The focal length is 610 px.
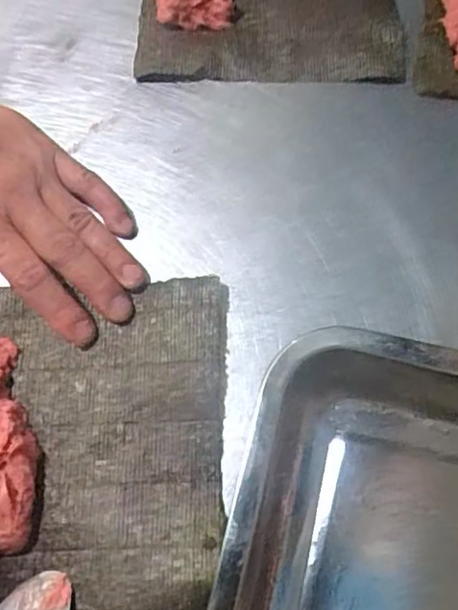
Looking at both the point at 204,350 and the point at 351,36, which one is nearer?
the point at 204,350

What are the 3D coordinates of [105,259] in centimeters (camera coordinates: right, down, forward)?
(-7.3, -2.7, 36.2)

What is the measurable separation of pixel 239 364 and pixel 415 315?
0.110 meters

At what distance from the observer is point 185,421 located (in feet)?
1.129

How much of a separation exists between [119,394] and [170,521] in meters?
0.076

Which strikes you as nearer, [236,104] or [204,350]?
[204,350]

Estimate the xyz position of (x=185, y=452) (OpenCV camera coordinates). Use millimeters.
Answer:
(-24, 82, 340)

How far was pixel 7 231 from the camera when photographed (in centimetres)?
34.8

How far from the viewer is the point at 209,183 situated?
0.398 meters

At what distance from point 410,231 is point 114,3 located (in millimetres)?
265

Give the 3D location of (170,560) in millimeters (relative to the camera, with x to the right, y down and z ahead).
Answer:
(-30, 132, 317)

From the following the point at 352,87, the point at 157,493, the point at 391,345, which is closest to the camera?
the point at 391,345

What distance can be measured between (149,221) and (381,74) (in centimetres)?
19.2

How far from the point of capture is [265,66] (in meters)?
0.421

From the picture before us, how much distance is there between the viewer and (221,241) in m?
0.383

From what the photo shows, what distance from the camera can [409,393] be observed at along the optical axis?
12.29 inches

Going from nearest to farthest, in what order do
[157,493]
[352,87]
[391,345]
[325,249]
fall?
1. [391,345]
2. [157,493]
3. [325,249]
4. [352,87]

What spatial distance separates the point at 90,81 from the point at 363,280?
23.4cm

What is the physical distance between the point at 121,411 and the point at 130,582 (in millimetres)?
89

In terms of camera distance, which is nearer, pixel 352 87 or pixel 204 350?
pixel 204 350

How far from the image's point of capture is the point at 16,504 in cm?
31.9

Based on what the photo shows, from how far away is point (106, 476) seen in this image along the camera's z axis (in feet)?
1.113

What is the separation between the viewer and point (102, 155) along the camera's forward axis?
0.406 m
